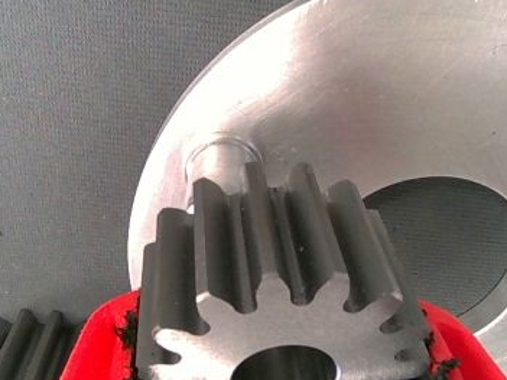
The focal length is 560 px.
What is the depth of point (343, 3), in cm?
10.1
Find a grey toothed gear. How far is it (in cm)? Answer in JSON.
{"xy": [282, 325], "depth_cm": 7.2}
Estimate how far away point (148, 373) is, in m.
0.07
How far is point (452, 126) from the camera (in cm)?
11.1
